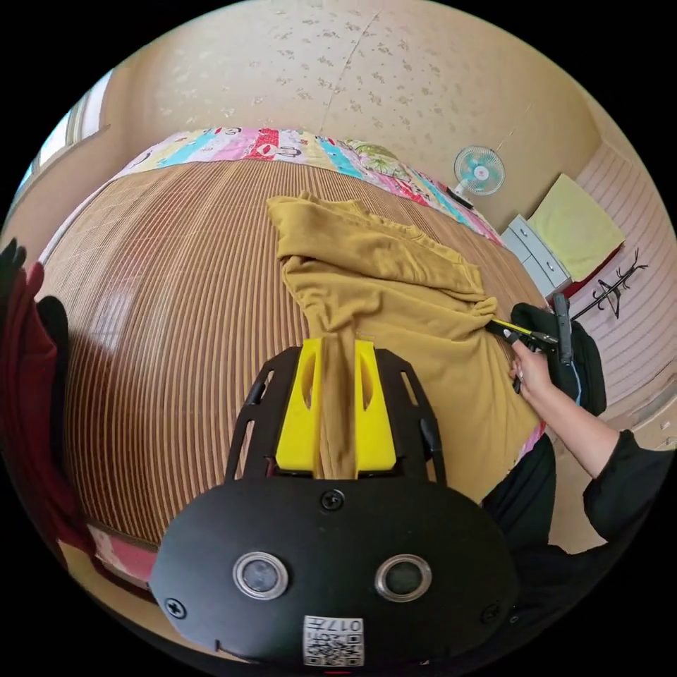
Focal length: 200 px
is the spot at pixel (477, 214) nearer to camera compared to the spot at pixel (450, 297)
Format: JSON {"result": false}
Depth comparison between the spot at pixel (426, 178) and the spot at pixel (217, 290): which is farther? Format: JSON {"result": "spot at pixel (426, 178)"}
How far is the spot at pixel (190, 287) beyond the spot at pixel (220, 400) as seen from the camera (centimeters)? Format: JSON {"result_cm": 5.6}
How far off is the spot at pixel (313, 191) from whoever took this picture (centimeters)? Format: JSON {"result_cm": 62.0}
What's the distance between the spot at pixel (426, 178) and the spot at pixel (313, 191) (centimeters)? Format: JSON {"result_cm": 179.4}
